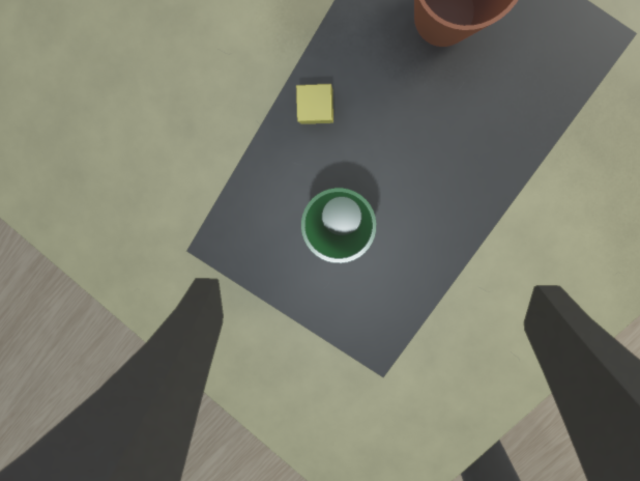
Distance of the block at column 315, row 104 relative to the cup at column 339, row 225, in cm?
I'd say 12.4cm.
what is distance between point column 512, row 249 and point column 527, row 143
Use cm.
Somewhere around 10.6cm.
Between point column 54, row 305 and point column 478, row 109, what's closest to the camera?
I'd say point column 478, row 109.
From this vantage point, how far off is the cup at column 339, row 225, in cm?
Depth: 47.6cm.
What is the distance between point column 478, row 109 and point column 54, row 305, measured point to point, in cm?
About 137.4cm, straight-line.
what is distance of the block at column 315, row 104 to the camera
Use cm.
It's about 43.0cm away.
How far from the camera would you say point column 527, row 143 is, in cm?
That's 45.1cm.
